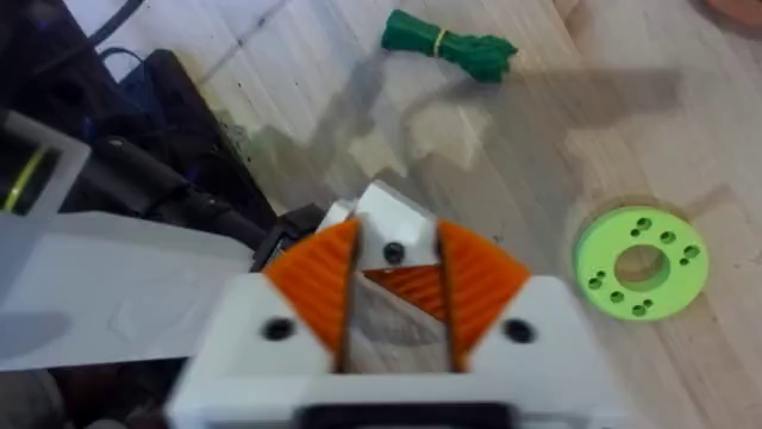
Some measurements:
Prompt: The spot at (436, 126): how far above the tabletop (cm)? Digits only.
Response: 0.0

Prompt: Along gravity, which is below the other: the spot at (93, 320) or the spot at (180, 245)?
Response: spot at (180, 245)

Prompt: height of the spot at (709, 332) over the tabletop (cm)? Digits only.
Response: 0.0

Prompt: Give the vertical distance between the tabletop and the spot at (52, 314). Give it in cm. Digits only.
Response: 23.6

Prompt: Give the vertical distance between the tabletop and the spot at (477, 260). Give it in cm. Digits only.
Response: 23.6

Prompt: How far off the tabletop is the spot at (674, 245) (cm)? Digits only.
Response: 2.0

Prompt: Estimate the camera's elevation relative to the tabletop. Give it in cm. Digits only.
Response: 35.5

